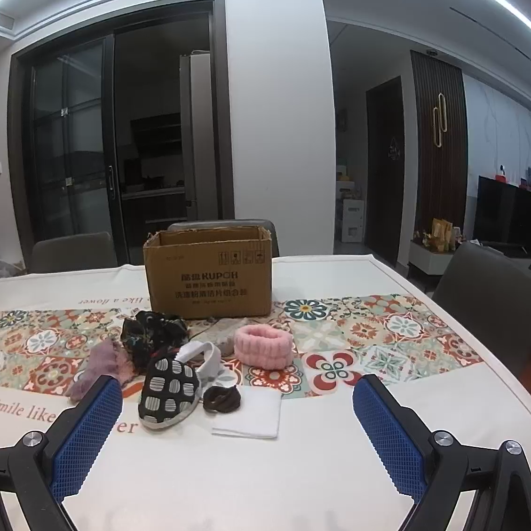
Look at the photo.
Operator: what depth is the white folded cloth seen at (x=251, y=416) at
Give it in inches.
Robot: Around 13.1 inches
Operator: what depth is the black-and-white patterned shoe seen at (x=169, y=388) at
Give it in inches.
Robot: Around 12.8 inches
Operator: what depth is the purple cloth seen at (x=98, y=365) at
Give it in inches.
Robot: Around 15.5 inches
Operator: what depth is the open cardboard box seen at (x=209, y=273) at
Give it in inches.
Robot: Around 20.5 inches
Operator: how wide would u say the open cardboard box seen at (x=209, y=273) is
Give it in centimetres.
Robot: Around 22.9 centimetres
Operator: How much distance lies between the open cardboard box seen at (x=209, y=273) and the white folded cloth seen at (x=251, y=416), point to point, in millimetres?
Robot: Around 273 millimetres
